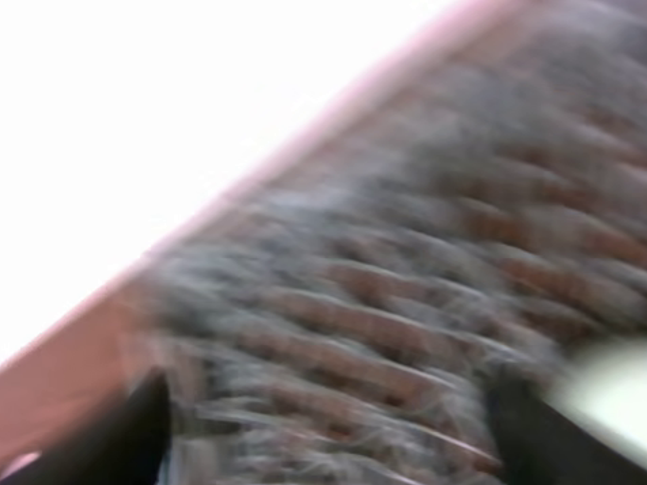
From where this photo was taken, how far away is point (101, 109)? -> 0.412 m
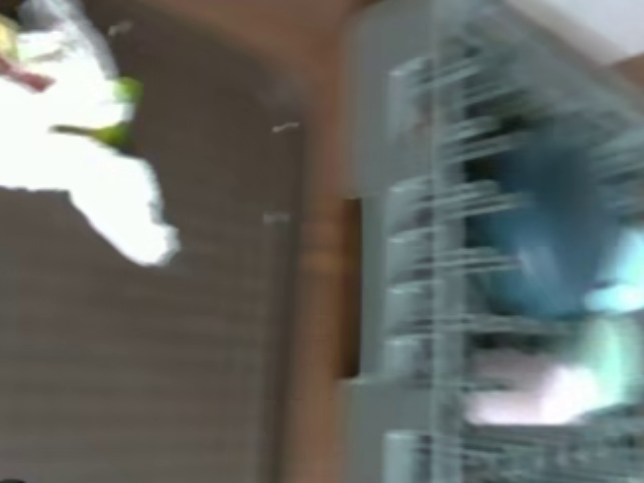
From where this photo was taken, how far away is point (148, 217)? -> 0.390 m
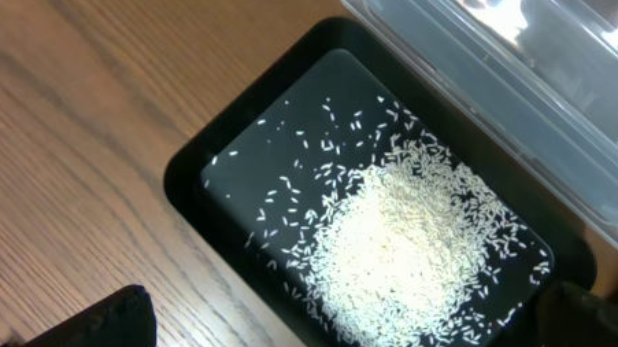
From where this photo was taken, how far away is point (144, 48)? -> 0.364 m
